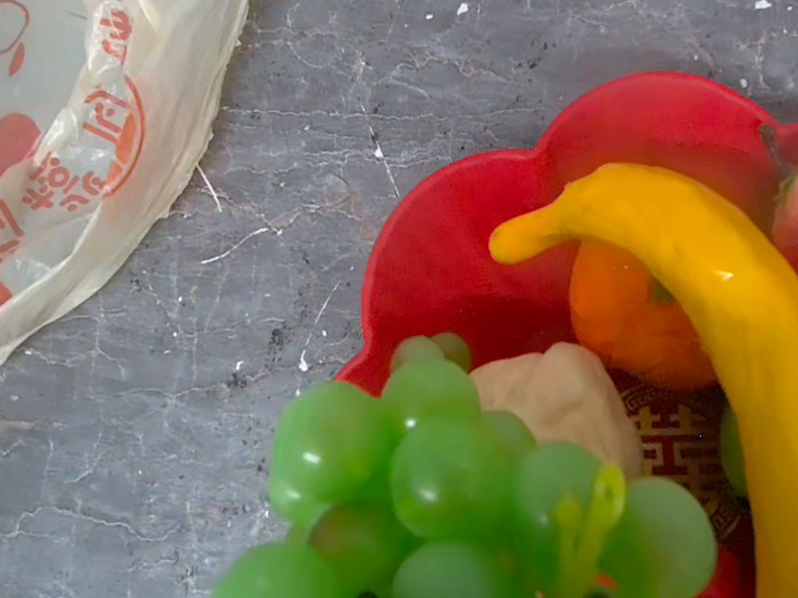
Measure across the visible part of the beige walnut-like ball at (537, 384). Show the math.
Physical size ≈ 4.9 cm
Endpoints: (483, 365), (630, 419)
Apparent size = sqrt((630 - 483)^2 + (419 - 365)^2) = 157 px
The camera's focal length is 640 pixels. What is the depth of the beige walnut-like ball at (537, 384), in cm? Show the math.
Depth = focal length * physical size / apparent size = 640 * 4.9 / 157 = 20.0 cm
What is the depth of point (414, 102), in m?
0.30
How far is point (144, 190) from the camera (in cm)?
27.3
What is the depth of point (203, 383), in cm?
27.5
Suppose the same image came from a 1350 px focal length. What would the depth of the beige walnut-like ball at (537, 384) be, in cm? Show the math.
Depth = focal length * physical size / apparent size = 1350 * 4.9 / 157 = 42.1 cm
